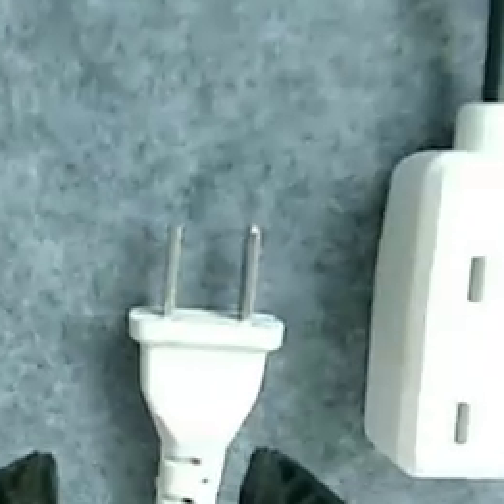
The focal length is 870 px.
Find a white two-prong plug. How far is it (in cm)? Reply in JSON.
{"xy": [202, 374], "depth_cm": 15.2}
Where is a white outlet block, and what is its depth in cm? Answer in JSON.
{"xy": [487, 312], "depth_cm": 13.7}
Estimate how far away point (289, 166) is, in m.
0.159
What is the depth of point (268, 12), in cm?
15.6
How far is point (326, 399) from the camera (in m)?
0.164
